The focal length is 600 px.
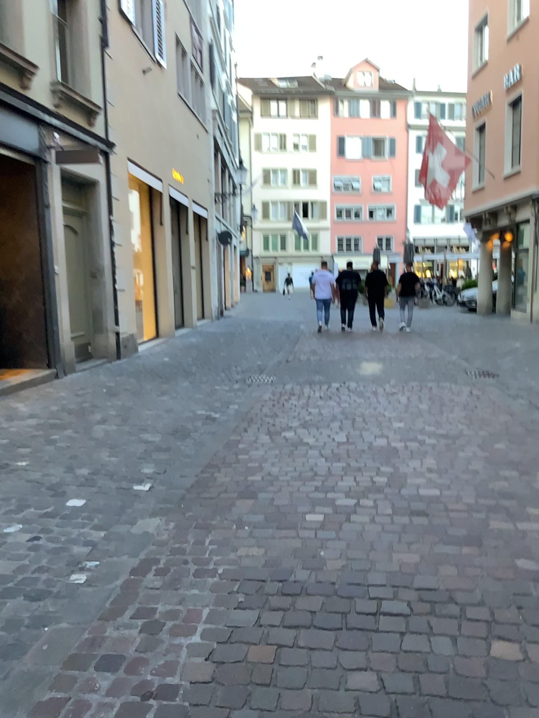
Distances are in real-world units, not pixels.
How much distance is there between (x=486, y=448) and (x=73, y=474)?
2.89m

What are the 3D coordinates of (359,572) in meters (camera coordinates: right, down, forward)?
(0.39, 0.94, 2.55)

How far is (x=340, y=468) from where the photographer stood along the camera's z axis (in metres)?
4.01

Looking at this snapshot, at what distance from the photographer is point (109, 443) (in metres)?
4.72

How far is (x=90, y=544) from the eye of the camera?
296cm

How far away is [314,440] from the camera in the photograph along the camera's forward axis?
4727 millimetres

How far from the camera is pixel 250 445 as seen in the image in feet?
15.3

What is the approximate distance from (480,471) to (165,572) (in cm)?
218

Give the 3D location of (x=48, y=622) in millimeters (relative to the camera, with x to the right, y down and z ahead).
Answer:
(-834, 1028, 2275)

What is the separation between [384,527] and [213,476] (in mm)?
1335

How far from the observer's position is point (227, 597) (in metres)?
2.39

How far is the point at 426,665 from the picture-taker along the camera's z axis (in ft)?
6.33

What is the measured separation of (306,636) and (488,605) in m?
0.72

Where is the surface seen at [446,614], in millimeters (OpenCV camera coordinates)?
(654, 967, 2209)

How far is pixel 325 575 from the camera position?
2537mm

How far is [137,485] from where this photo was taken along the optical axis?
381cm

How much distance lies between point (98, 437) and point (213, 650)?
3.08 m
